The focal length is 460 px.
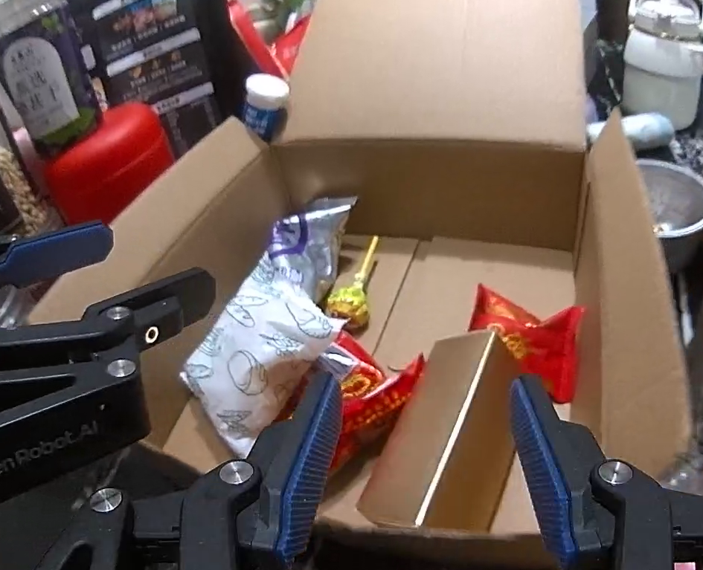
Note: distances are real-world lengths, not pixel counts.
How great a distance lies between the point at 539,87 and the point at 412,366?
0.202 meters

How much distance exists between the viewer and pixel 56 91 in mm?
232

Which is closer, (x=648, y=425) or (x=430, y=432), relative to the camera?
(x=648, y=425)

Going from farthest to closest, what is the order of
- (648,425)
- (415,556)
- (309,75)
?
(309,75) → (415,556) → (648,425)

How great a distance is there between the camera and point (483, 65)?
28.5cm

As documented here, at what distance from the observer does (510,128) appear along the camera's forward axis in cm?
27.2

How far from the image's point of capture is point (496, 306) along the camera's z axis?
0.242 meters

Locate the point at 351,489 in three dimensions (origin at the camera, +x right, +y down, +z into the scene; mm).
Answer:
(-3, 105, 220)

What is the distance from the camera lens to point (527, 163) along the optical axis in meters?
0.274

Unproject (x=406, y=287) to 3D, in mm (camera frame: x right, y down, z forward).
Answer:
(38, 2, 314)

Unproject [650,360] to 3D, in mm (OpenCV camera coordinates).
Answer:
(89, 24, 115)

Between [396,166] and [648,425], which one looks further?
[396,166]

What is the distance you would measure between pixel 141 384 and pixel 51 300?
0.483 feet

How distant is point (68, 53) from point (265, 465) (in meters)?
0.290

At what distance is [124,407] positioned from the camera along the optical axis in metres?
0.095

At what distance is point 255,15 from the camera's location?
0.584 m

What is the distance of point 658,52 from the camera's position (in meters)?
0.359

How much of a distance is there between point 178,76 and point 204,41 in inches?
1.38

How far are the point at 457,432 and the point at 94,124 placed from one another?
294mm

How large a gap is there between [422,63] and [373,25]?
63mm

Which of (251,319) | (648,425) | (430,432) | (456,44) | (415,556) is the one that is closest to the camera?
(648,425)

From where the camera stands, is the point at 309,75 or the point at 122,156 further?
the point at 309,75

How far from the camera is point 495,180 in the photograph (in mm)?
292
